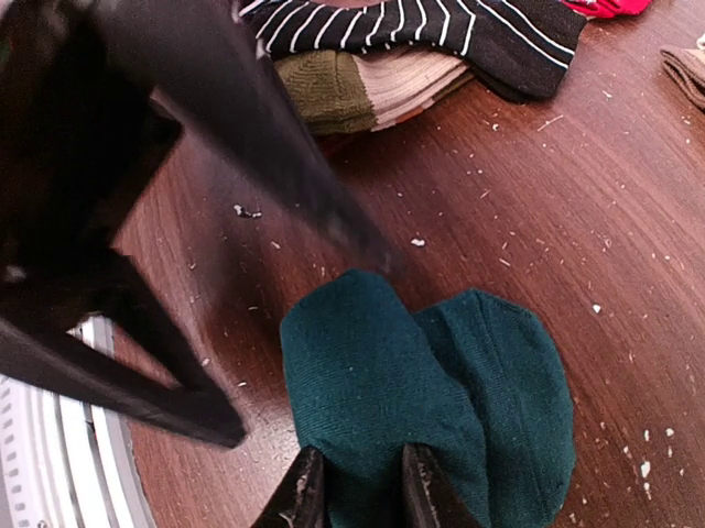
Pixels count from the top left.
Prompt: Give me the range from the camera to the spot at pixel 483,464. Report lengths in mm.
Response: Approximately 87 mm.

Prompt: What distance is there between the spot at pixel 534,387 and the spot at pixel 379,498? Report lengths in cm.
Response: roughly 5.7 cm

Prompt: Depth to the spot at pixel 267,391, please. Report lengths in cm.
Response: Depth: 13.2 cm.

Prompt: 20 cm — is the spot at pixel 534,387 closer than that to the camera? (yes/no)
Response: Yes.

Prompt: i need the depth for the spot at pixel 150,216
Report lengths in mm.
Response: 189 mm.

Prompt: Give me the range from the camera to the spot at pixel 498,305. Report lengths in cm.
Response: 11.5 cm, roughly.

